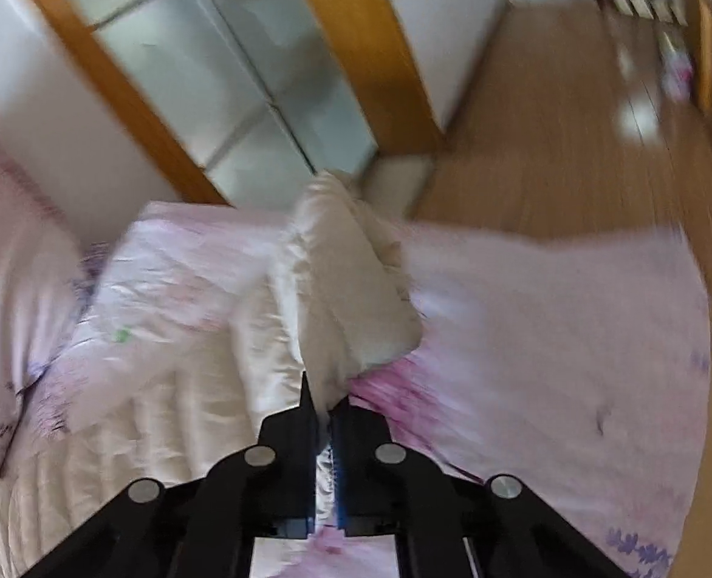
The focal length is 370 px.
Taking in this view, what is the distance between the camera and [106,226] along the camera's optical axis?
0.446 metres

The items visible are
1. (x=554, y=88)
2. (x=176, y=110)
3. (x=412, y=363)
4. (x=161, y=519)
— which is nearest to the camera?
(x=161, y=519)

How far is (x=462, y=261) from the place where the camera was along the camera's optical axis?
19.8 cm

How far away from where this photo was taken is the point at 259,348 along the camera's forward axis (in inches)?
8.10

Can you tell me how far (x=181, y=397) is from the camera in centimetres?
21.0

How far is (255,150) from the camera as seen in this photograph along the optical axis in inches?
42.77

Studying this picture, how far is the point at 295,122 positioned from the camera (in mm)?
1183

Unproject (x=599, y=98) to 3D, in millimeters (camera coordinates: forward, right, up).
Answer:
(1294, 1152, 872)

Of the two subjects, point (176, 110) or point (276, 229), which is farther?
point (176, 110)

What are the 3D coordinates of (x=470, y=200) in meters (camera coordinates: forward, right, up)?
(1.243, 0.403, 0.308)

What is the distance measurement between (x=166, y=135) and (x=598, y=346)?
0.609 metres

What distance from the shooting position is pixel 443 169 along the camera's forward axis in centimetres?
138.8

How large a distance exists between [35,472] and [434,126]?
151.2 cm

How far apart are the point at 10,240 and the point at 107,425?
0.220 m

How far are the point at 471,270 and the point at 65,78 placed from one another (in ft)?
1.851

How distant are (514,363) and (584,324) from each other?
0.039 metres

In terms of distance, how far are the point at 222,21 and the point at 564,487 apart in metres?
1.226

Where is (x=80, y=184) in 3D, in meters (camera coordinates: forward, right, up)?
(0.403, -0.378, 0.149)

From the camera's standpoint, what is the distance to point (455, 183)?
131.8cm

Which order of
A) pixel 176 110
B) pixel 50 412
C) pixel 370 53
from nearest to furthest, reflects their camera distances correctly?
pixel 50 412 < pixel 176 110 < pixel 370 53

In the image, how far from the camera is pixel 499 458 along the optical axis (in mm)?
131

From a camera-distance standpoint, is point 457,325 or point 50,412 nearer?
point 457,325

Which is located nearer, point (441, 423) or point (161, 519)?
point (161, 519)
